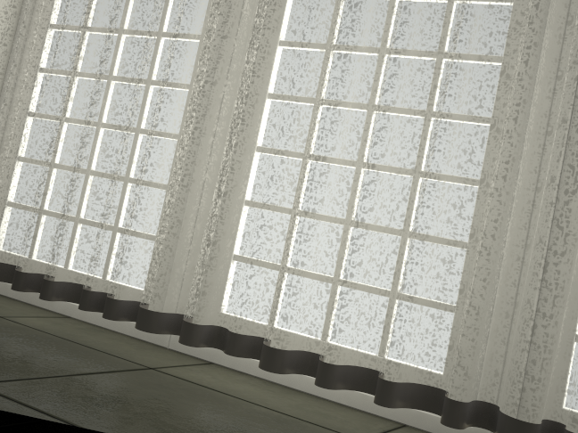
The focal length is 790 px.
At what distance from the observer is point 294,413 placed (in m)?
1.94

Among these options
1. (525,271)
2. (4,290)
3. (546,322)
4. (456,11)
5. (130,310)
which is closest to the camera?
(546,322)

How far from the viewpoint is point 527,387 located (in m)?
1.61

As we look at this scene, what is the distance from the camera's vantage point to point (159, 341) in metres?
2.47

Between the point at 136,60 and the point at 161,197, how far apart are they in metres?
0.44

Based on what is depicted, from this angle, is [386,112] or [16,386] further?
[386,112]

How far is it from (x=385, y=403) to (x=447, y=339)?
202 mm

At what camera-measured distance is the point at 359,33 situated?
74.7 inches

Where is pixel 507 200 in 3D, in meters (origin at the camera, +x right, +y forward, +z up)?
(0.47, 1.69, 0.04)

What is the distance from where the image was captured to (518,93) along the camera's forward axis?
1689mm

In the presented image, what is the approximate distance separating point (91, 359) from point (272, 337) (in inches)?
20.3

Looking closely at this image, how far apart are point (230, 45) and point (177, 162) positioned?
34 centimetres

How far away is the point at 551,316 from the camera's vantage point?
5.27ft

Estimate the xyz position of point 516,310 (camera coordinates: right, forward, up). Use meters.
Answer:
(0.49, 1.73, -0.20)

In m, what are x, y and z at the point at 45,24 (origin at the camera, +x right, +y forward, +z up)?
(-0.78, 2.50, 0.62)

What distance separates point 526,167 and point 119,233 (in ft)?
3.72

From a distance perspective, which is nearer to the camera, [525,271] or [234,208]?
[525,271]

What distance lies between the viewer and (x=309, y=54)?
78.5 inches

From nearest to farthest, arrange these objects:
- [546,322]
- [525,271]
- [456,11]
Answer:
[546,322]
[525,271]
[456,11]

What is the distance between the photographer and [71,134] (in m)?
2.35

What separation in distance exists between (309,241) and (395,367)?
355 mm

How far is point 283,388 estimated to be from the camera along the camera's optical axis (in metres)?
2.23
